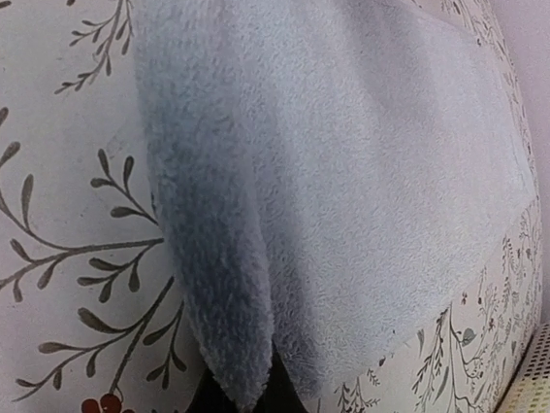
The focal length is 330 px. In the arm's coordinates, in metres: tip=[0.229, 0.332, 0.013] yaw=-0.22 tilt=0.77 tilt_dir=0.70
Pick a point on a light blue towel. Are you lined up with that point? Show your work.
Light blue towel: pixel (339, 172)
Where the gripper would land if lowered vertically: (235, 341)
Error right in the image ≈ 0.044 m
Error up in the image ≈ 0.057 m
Image right, in the arm's axes = (cos(yaw), sin(yaw)) = (cos(-0.22), sin(-0.22)) = (0.976, -0.218)
Image up, in the arm's axes = (-sin(yaw), cos(yaw)) = (0.218, 0.976)
Move = error right × image right + error up × image up = 0.044 × (0.976, -0.218) + 0.057 × (0.218, 0.976) = (0.055, 0.046) m
Goal = tip + move = (0.229, 0.332) + (0.055, 0.046) = (0.284, 0.378) m
Length of the move = √(0.055² + 0.046²) = 0.072 m
Lined up (within 0.02 m)? 0.072 ≥ 0.02, so no
